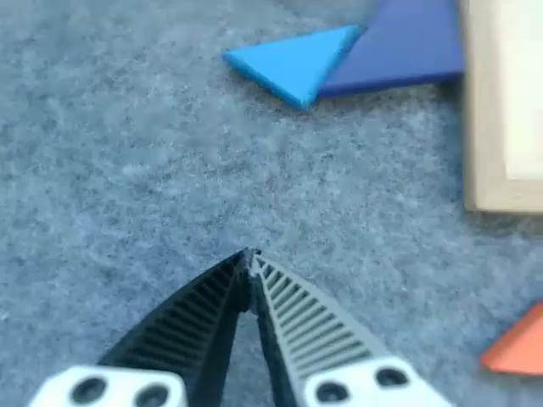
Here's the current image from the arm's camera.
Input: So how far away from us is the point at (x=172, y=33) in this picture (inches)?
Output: 5.5 inches
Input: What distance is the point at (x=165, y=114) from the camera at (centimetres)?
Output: 14.0 centimetres
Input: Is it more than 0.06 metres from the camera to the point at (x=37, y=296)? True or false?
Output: True
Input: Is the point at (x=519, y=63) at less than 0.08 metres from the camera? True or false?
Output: False
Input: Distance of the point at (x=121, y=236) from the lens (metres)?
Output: 0.140 metres
